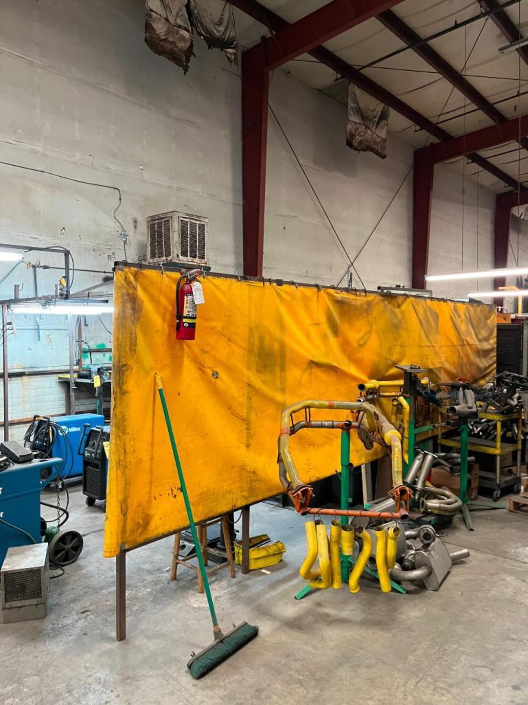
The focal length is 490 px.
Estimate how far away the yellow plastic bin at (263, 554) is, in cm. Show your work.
Endpoints: (234, 558), (285, 547)
Physical size ≈ 39.4 cm
Apparent size = sqrt((285 - 234)^2 + (558 - 547)^2) = 52 px
Depth = focal length * physical size / apparent size = 490 * 39.4 / 52 = 371.3 cm
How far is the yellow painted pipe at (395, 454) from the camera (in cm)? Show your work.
Endpoints: (391, 428), (401, 485)
Physical size ≈ 34.7 cm
Apparent size = sqrt((401 - 391)^2 + (485 - 428)^2) = 58 px
Depth = focal length * physical size / apparent size = 490 * 34.7 / 58 = 293.2 cm
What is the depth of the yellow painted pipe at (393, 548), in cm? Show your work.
Endpoints: (394, 526), (389, 570)
Physical size ≈ 27.8 cm
Apparent size = sqrt((394 - 389)^2 + (570 - 526)^2) = 44 px
Depth = focal length * physical size / apparent size = 490 * 27.8 / 44 = 309.6 cm
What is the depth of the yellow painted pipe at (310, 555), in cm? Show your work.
Endpoints: (307, 521), (309, 582)
Physical size ≈ 37.6 cm
Apparent size = sqrt((309 - 307)^2 + (582 - 521)^2) = 61 px
Depth = focal length * physical size / apparent size = 490 * 37.6 / 61 = 302.0 cm
